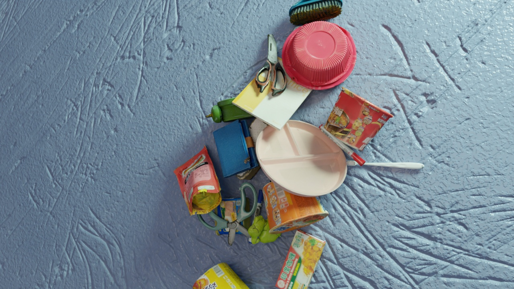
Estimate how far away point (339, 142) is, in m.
0.914
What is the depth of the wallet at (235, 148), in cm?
96.1
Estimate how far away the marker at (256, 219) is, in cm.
99.6
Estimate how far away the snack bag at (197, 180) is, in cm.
100.3
